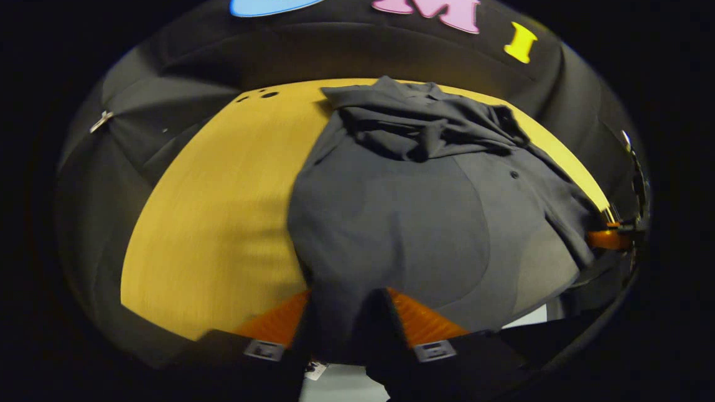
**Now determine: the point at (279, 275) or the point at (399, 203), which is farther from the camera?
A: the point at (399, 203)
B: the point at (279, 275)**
A

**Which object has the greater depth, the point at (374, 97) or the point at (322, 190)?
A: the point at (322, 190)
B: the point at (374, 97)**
B

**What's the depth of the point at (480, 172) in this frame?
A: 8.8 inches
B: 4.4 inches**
A

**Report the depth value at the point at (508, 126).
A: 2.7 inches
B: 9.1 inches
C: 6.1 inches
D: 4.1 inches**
B

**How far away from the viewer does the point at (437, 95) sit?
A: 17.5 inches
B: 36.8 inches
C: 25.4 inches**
A

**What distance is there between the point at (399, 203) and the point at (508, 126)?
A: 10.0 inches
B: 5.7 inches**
A

